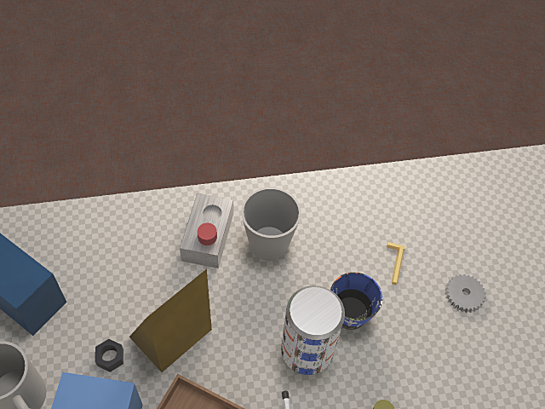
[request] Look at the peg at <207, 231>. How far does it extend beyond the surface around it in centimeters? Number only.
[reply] 1.5
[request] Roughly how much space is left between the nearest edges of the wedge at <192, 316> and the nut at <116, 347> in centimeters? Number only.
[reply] 1.5
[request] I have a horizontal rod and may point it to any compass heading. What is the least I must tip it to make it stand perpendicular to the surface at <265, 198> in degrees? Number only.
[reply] 8
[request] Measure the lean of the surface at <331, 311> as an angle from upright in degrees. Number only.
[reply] 90
